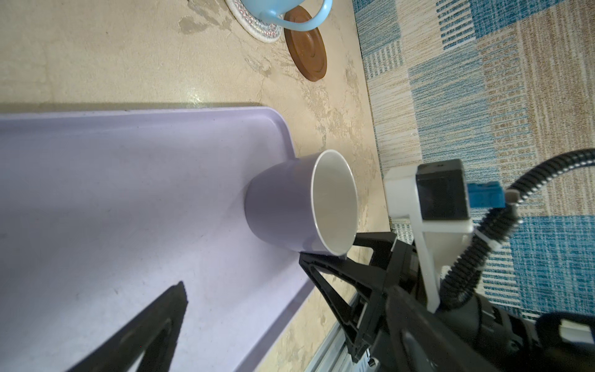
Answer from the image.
How far must you still advance to be level with the light blue cup? -> Approx. 23.5cm
The light blue cup, left or right of the fingertips, and how much? -> 1.7cm to the left
How far up or down in the gripper frame must the TCP shift to be aligned with the light blue cup? -> 14.0cm up
